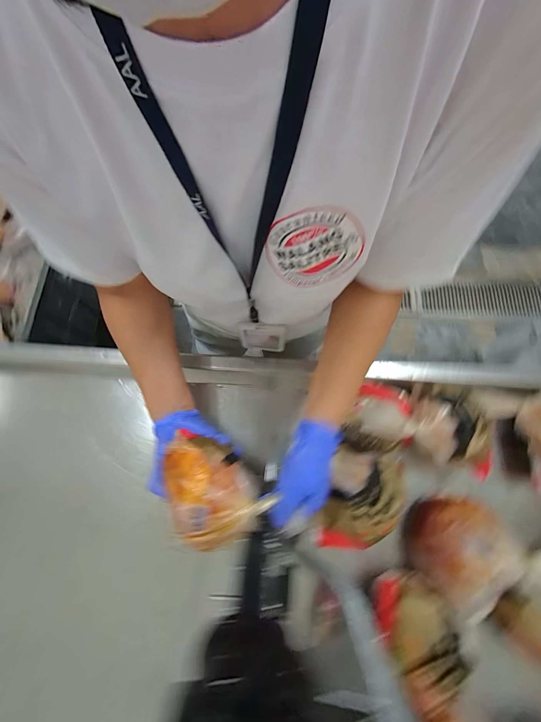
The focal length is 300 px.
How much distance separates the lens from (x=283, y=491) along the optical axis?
33.6cm

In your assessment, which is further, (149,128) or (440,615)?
(440,615)

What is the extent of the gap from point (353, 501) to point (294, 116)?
42.4 cm

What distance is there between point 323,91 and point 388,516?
446mm

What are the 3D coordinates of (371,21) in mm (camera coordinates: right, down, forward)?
(46, -154, 135)

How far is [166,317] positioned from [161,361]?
65 millimetres

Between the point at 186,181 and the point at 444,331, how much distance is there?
1519mm

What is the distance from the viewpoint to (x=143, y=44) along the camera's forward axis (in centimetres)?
14.0

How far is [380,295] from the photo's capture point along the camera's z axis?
0.35 m

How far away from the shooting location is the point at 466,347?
134.4 centimetres

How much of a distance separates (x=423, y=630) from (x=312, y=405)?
329mm

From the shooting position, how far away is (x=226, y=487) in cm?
32.6

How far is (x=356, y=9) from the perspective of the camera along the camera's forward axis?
13.3 cm

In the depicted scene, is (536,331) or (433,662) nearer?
(433,662)

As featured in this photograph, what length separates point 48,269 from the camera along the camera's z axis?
686mm

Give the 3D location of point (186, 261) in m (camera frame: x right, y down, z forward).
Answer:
(-0.076, -0.091, 0.270)

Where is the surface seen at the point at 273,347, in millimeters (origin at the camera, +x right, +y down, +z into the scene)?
(4, -21, 474)

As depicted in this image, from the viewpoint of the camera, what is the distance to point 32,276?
0.83 meters

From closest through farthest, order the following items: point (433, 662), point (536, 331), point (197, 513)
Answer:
point (197, 513), point (433, 662), point (536, 331)

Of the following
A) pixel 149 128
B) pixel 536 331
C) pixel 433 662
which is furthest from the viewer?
pixel 536 331

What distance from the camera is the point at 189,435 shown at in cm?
36.6

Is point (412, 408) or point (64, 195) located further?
point (412, 408)

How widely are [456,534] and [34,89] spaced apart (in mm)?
613
